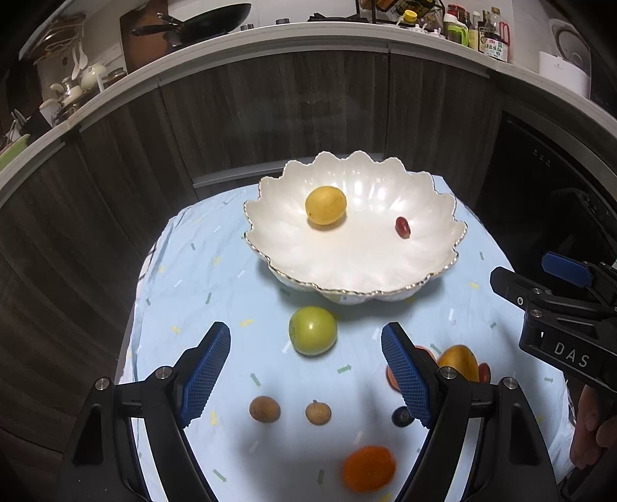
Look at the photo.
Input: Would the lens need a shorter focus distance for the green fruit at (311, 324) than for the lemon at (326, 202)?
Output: Yes
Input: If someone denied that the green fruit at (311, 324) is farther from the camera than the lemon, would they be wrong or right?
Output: Right
